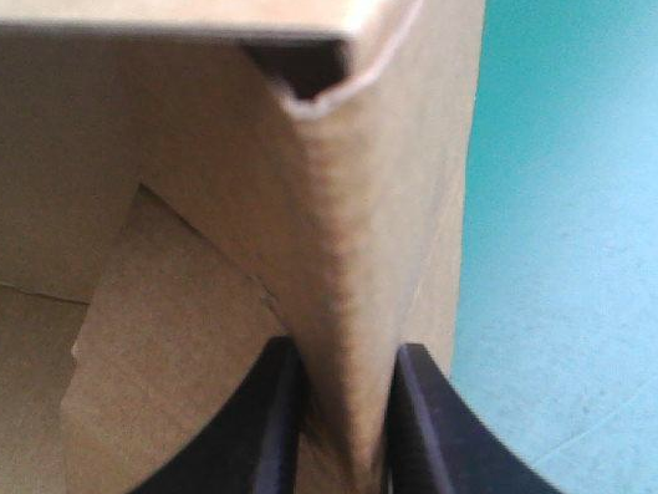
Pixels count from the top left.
In terms of depth, which comes first from the camera: the spot at (422,410) or the spot at (649,131)?

The spot at (422,410).

Which object lies further away from the lens, the spot at (559,23) or the spot at (477,312)?

The spot at (559,23).

Tell me how far into the scene the spot at (462,329) sits, measured from the camera.

25.8 cm.

Please report the distance between the lens and the spot at (557,408).

23.3 cm.

Distance of the spot at (620,264) from the lens?

26.2 cm.

